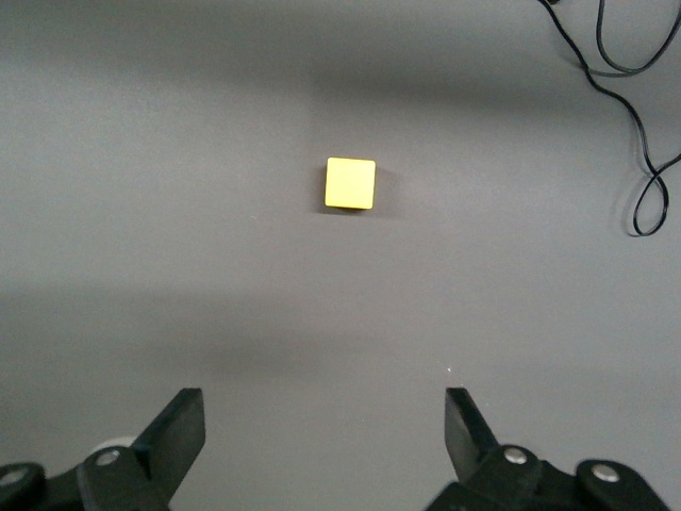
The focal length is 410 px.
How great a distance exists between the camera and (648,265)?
488mm

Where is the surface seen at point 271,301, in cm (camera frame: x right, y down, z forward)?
(-8.6, 5.4, 49.9)

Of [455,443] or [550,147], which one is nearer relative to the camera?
[455,443]

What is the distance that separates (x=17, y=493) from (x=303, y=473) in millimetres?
493

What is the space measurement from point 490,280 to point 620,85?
264 mm

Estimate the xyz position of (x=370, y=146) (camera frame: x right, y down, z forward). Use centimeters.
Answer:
(3.2, -12.7, 47.3)

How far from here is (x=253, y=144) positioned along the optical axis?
0.47 m

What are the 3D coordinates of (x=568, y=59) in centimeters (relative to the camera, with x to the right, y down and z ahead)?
(25.4, -22.3, 45.9)

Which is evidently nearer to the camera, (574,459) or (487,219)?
(487,219)

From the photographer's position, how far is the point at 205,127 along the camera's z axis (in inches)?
18.63

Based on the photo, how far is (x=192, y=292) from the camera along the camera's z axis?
1.637 ft

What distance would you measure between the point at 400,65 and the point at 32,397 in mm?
610

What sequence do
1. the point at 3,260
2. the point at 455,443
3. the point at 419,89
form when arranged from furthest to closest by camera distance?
the point at 3,260
the point at 419,89
the point at 455,443

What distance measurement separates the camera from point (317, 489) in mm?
532

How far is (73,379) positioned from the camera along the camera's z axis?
1.694 feet

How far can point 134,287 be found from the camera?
1.639 feet

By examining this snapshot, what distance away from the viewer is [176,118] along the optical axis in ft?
1.55

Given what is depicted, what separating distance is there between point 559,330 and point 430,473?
244 mm

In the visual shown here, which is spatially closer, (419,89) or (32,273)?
(419,89)

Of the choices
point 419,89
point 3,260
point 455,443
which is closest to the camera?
point 455,443

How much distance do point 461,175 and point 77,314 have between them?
495 millimetres

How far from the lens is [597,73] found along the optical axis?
46.0 centimetres

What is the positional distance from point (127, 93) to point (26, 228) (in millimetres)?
205
